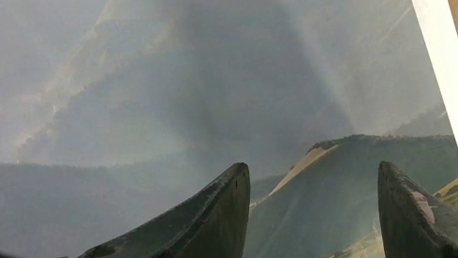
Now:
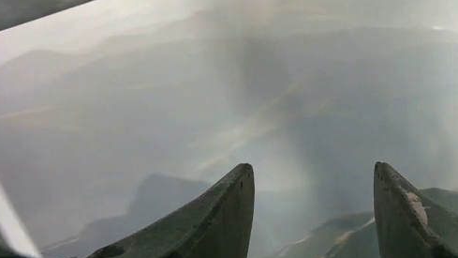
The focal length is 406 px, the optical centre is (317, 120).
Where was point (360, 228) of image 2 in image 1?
[264, 198]
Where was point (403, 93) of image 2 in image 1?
[283, 0]
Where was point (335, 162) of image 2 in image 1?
[207, 116]
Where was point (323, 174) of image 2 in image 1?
[194, 133]
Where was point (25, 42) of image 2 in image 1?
out of view
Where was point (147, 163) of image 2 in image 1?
out of view
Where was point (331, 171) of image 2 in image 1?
[203, 128]
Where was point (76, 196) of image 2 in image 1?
out of view
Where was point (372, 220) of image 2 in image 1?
[278, 186]
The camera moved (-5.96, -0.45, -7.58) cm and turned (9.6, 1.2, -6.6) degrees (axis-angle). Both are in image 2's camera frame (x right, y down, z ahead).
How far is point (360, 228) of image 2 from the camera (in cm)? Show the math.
Match in image 1: (264, 198)
Lens distortion: small
With the camera's turn undone = (264, 198) rotated by (-9.6, -1.2, 6.6) degrees = (240, 264)
Parallax in x = 240 - 360 = -120 px
Pixels from centre = 240 - 317 = -77 px
Depth = (focal length * move right - pixels from centre * move ahead) / parallax = (406 * (-5.96) - (-77) * (-7.58)) / (-120) = (-2419.76 - 583.66) / (-120) = -3003.42 / (-120) = 25.0 cm
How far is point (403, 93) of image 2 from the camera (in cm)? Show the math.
Match in image 1: (283, 0)
Lens distortion: small
With the camera's turn undone = (283, 0) rotated by (-9.6, -1.2, 6.6) degrees = (285, 67)
Parallax in x = 285 - 403 = -118 px
Pixels from centre = 285 - 317 = -32 px
Depth = (focal length * move right - pixels from centre * move ahead) / parallax = (406 * (-5.96) - (-32) * (-7.58)) / (-118) = (-2419.76 - 242.56) / (-118) = -2662.32 / (-118) = 22.6 cm
